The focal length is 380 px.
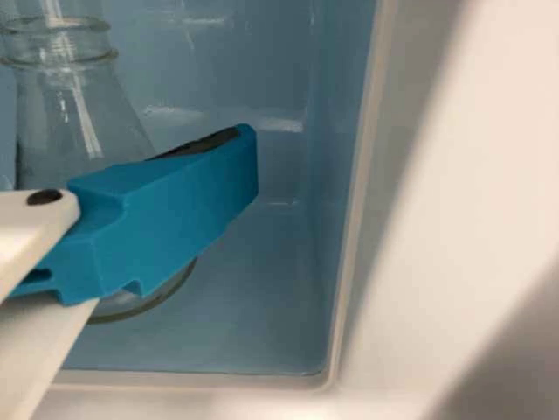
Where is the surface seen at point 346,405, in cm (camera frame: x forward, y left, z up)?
(13.8, -2.5, -7.0)

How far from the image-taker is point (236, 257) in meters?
0.215

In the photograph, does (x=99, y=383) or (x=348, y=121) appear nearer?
(x=348, y=121)

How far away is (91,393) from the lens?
0.492 ft

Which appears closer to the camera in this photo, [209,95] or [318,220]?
[318,220]

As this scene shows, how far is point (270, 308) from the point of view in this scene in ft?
0.603

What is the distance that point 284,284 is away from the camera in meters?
0.196

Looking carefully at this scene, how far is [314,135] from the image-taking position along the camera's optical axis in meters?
0.215

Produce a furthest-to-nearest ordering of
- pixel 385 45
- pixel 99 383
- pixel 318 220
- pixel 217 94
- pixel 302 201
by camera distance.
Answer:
pixel 302 201
pixel 217 94
pixel 318 220
pixel 99 383
pixel 385 45

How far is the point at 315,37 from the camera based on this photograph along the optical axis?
0.648 feet

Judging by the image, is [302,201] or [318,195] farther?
[302,201]

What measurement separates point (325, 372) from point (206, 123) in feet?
0.500

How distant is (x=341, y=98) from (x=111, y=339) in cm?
14.1

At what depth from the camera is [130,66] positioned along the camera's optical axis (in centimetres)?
21.1

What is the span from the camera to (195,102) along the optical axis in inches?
8.71

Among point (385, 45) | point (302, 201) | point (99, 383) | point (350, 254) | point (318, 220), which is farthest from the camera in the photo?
point (302, 201)

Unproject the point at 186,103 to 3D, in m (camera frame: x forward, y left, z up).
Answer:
(0.222, 0.052, 0.062)

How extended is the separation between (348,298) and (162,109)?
164 mm

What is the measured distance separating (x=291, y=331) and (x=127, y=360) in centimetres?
7.1

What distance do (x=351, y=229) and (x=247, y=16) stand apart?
141 mm

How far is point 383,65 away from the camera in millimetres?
83

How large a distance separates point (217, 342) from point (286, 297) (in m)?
0.040

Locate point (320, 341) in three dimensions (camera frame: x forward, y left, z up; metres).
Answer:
(0.165, -0.019, -0.057)
